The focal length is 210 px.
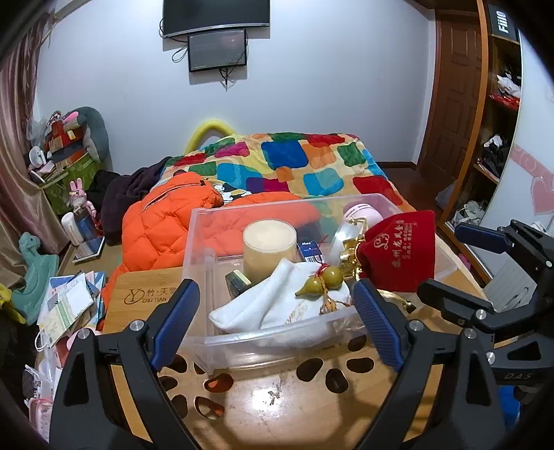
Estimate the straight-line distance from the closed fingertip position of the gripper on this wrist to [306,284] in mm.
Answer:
45

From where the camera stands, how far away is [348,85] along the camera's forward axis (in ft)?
4.709

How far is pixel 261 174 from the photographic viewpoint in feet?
2.429

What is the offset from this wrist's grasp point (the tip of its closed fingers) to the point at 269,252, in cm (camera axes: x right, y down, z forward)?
(-0.7, -0.9, 5.7)

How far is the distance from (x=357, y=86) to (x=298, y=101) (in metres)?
0.562

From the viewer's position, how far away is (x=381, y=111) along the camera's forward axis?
1.642 meters

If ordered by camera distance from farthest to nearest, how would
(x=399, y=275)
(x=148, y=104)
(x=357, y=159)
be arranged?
1. (x=148, y=104)
2. (x=357, y=159)
3. (x=399, y=275)

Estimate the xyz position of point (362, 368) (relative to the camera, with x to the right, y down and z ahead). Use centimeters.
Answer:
(8.0, 13.6, 15.4)

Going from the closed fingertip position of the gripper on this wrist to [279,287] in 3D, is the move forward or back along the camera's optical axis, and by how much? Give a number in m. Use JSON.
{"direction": "forward", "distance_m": 0.039}

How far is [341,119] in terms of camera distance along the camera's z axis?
1638 millimetres

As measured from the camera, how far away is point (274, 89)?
1366 mm

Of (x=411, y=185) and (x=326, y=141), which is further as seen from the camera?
(x=411, y=185)

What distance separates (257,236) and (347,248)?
3.33 inches

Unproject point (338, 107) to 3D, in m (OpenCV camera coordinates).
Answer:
(0.520, -0.985, 1.557)

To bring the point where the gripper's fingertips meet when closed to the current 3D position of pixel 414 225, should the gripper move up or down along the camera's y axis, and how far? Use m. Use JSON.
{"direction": "up", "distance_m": 0.033}

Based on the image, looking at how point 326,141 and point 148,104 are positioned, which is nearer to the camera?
point 326,141

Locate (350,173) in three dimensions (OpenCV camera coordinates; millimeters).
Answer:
(251, -170, 682)

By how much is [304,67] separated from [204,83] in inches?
29.48

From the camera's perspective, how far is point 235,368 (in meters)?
0.158

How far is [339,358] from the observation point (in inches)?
6.51

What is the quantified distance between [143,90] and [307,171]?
137.2 centimetres

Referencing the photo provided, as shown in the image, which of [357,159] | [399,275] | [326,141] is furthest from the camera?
[326,141]

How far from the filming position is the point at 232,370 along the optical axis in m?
0.156

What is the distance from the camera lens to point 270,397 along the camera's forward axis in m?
0.136

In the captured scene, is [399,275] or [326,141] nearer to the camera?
[399,275]

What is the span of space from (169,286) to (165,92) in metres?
1.527

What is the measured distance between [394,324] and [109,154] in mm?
1958
